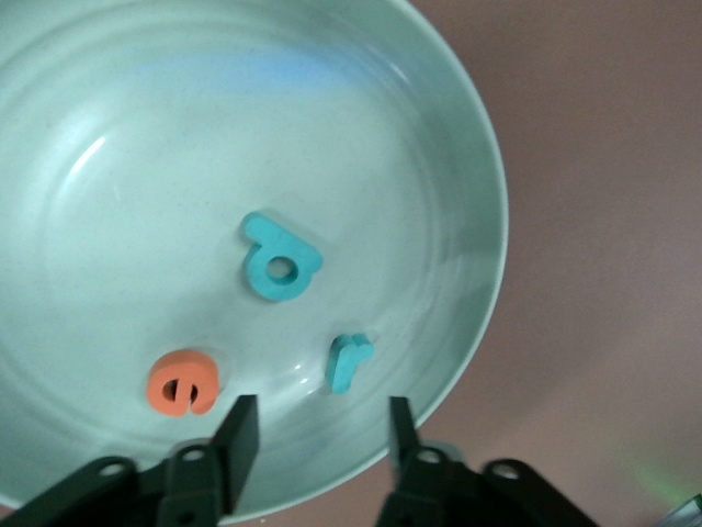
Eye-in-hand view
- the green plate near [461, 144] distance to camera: 0.148 metres.
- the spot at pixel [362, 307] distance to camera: 0.178 metres.
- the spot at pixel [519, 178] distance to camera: 0.183 metres.
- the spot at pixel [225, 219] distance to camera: 0.146 metres.
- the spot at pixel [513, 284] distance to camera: 0.205 metres.
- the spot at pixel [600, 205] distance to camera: 0.204 metres.
